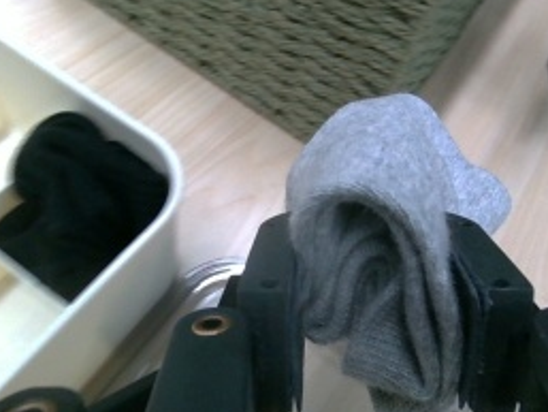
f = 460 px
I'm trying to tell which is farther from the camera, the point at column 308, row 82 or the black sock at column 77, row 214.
the point at column 308, row 82
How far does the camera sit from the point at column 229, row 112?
11.0 inches
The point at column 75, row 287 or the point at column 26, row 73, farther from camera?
the point at column 26, row 73
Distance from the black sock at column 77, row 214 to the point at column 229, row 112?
5.5 inches
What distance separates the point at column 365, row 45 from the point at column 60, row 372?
6.8 inches
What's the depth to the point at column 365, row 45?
7.9 inches
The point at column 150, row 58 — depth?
11.5 inches
